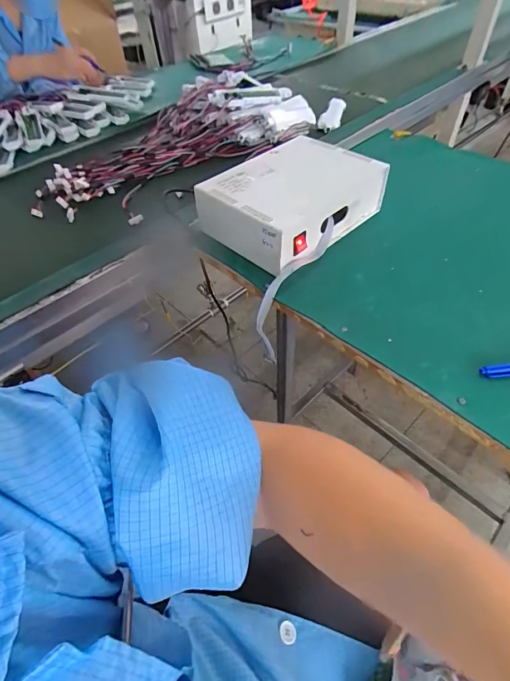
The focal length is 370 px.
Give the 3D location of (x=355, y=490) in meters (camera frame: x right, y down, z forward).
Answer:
(0.063, 0.094, 0.234)

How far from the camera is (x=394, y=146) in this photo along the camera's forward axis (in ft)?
2.698

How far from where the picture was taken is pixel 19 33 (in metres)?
0.860

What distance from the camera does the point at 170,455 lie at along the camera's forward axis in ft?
0.655

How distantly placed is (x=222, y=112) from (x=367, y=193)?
365 mm

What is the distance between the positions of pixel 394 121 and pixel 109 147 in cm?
65.5

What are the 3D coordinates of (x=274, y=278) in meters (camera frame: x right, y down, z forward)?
(0.028, -0.087, 0.522)

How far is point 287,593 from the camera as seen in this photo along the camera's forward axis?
417 millimetres

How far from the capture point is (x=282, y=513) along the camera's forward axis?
26.4 cm

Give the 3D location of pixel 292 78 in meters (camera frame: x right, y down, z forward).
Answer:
(0.100, -0.705, 1.001)

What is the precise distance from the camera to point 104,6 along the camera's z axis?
1244 millimetres

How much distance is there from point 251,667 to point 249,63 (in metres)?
1.334

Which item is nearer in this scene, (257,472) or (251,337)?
(257,472)

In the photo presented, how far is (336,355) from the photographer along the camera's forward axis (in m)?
1.335

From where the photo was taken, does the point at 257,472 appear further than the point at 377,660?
No

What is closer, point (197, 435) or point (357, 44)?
point (197, 435)

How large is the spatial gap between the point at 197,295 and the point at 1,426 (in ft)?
3.068

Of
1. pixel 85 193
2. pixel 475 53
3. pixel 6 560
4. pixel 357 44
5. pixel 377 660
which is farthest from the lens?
pixel 357 44

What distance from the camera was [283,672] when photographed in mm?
374

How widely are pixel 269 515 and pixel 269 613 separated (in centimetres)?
21.3

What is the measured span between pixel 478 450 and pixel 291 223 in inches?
38.29

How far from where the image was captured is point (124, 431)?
8.39 inches

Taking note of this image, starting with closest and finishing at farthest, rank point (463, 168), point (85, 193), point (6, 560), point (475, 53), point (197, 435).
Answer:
1. point (6, 560)
2. point (197, 435)
3. point (85, 193)
4. point (463, 168)
5. point (475, 53)
